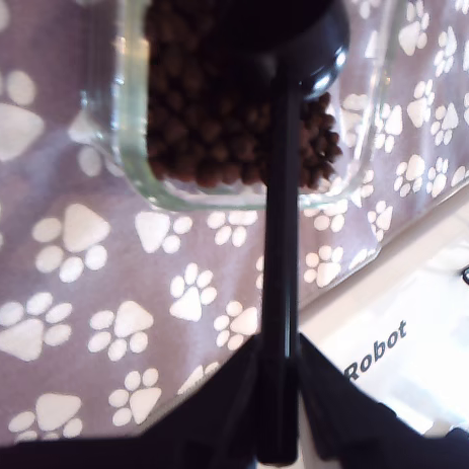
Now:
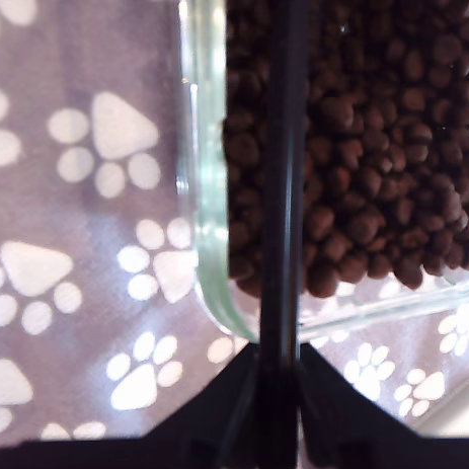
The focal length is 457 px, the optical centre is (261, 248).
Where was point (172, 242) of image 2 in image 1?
[8, 92]
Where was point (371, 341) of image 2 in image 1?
[198, 262]
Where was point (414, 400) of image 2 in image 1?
[231, 332]
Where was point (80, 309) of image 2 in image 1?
out of view
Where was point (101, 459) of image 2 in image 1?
on the gripper
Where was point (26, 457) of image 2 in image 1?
on the gripper
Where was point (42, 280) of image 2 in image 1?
out of view
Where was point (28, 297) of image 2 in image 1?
out of view
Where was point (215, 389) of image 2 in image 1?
on the gripper
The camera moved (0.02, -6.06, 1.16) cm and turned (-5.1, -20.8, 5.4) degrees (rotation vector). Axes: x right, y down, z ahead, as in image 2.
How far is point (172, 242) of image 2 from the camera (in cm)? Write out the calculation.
In image 1: (8, 92)
Lens distortion: small
Corrected for the turn = (8, 92) rotated by (5.1, 20.8, -5.4) degrees = (177, 83)
Parallax in y = 83 − 242 = -159 px
Pixels from centre = 83 − 248 = -165 px
Depth = (focal length × move down − pixels from centre × move ahead) / parallax = (457 × (-6.06) − (-165) × 1.16) / (-159) = (-2769.42 − (-191.4)) / (-159) = -2578.02 / (-159) = 16.2 cm
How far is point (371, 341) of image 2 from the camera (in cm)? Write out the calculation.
In image 1: (198, 262)
Lens distortion: small
Corrected for the turn = (198, 262) rotated by (5.1, 20.8, -5.4) degrees = (366, 219)
Parallax in y = 219 − 341 = -122 px
Pixels from centre = 219 − 248 = -29 px
Depth = (focal length × move down − pixels from centre × move ahead) / parallax = (457 × (-6.06) − (-29) × 1.16) / (-122) = (-2769.42 − (-33.64)) / (-122) = -2735.78 / (-122) = 22.4 cm
